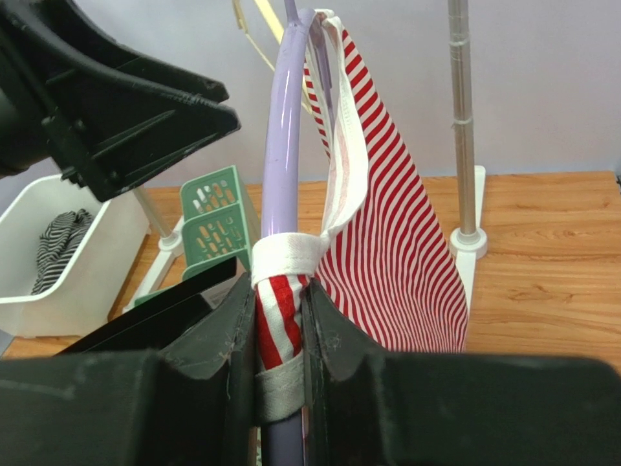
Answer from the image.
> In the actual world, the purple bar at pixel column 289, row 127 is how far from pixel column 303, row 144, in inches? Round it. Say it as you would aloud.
thirty inches
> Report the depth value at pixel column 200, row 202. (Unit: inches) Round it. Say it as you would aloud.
twenty-three inches
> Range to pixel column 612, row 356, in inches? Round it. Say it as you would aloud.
twenty-two inches
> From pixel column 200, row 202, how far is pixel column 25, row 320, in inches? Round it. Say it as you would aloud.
seventeen inches
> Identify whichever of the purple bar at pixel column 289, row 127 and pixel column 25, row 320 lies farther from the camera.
pixel column 25, row 320
